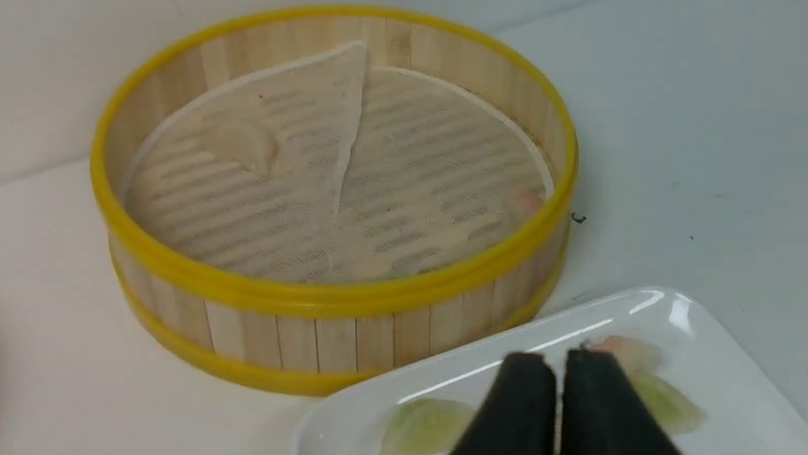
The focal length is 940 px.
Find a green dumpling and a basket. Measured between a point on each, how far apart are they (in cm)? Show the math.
Green dumpling: pixel (430, 422), depth ~ 44.1 cm
Basket: pixel (333, 151), depth ~ 55.3 cm
Offset in the image plane ~ 14.9 cm
Depth offset = 55.3 - 44.1 = 11.2 cm
Distance = sqrt(offset in the image plane**2 + depth offset**2) = sqrt(14.9**2 + 11.2**2) = 18.6 cm
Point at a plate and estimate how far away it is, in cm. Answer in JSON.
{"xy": [754, 432], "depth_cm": 47.1}
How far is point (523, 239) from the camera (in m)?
0.466
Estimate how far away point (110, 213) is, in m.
0.442
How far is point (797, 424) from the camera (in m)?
0.466
